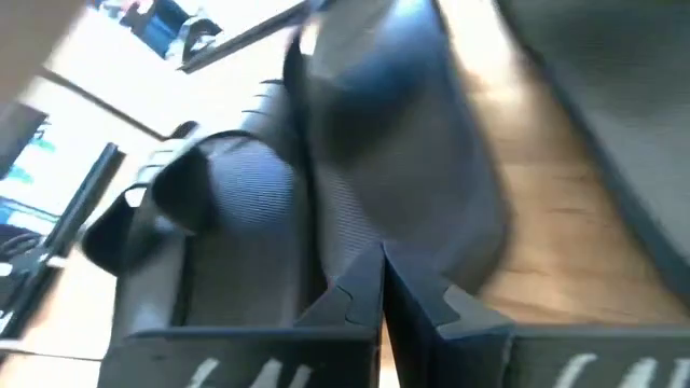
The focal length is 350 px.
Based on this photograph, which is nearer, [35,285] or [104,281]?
[104,281]

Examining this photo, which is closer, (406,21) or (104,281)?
(406,21)

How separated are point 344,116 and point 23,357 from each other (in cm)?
49.6

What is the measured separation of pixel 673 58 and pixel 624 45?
0.015 m

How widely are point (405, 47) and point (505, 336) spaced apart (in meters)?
0.179

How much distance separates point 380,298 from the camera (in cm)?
6.9

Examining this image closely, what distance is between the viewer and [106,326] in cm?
31.1

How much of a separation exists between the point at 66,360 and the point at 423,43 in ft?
1.378

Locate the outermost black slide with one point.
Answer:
(322,205)

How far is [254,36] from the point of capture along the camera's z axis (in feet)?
1.380

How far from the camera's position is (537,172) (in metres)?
0.137

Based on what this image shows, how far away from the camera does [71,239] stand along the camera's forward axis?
0.486m

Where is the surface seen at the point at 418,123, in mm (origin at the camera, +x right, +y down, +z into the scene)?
(32, -35, 172)

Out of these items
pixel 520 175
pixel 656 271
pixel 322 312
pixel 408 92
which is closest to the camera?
pixel 322 312

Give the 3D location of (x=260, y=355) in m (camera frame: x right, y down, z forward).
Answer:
(-0.009, 0.016, 0.035)

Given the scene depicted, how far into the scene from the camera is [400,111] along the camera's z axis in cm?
17.8

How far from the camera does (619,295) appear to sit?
4.15 inches

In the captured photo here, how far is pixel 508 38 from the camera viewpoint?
6.89 inches
